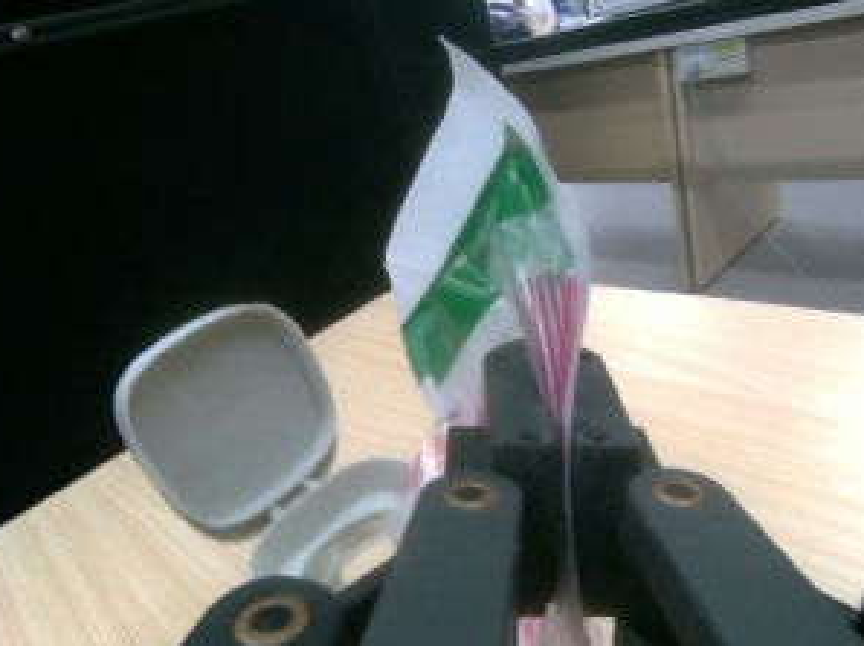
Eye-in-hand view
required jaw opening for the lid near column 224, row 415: 2.9 in.
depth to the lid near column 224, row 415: 9.3 in.
